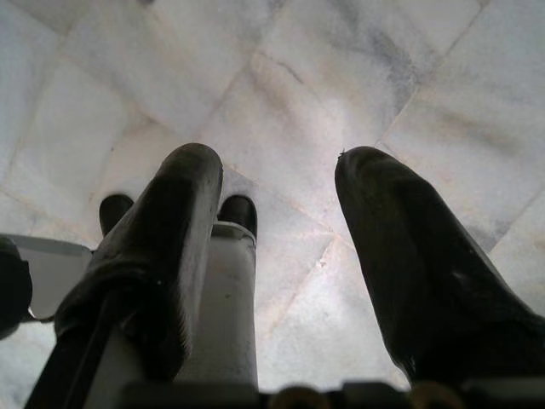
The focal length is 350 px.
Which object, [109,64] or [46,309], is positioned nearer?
[46,309]

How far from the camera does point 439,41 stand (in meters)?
0.603

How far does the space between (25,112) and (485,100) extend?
0.815m

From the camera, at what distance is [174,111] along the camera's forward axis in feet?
1.945

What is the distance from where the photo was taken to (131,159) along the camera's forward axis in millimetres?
599

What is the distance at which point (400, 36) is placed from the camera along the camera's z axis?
598 mm

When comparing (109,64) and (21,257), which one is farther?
(109,64)

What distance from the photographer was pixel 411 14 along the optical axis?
595 millimetres

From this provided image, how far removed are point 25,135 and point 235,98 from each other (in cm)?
36.9

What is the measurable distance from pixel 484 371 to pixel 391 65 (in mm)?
624

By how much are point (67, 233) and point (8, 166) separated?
150 mm

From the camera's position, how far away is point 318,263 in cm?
63.2

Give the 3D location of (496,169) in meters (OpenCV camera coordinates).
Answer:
(0.418, -0.056, 0.635)

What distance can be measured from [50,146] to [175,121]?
0.729ft

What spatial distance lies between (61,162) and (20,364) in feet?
1.250

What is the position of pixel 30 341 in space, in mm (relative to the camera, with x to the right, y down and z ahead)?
(-443, 260, 623)

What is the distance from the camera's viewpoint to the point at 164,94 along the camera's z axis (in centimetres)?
58.9

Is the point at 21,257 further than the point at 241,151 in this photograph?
No

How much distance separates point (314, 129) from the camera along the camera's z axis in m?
0.607

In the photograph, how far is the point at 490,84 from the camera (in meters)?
0.617

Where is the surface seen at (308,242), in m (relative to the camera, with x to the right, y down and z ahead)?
(0.067, 0.079, 0.627)
